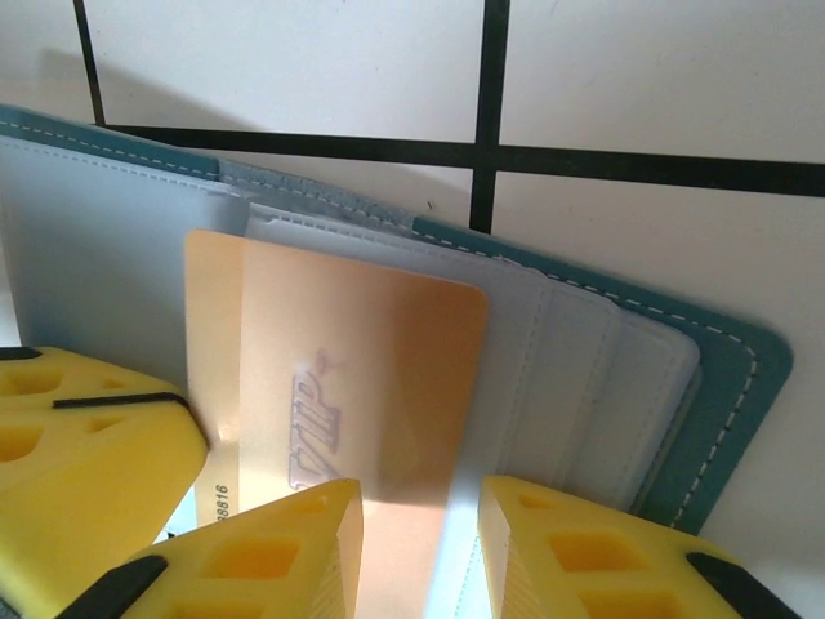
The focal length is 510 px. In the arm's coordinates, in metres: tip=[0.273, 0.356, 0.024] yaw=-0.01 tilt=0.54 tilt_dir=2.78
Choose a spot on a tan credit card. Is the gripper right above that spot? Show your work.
Tan credit card: pixel (348, 381)
Where the gripper would land: (427, 498)
Error right in the picture ≈ -0.013 m
Error up in the picture ≈ 0.023 m
Picture right, in the arm's axes = (cos(yaw), sin(yaw)) = (cos(-0.01), sin(-0.01)) = (1.000, -0.010)
Picture up, in the arm's axes = (-sin(yaw), cos(yaw)) = (0.010, 1.000)
Move = error right × picture right + error up × picture up = -0.013 × (1.000, -0.010) + 0.023 × (0.010, 1.000) = (-0.013, 0.023) m
Goal = tip + move = (0.273, 0.356) + (-0.013, 0.023) = (0.260, 0.379) m
Distance to move = √((-0.013)² + 0.023²) = 0.026 m
Lined up (within 0.02 m)? 0.026 ≥ 0.02, so no
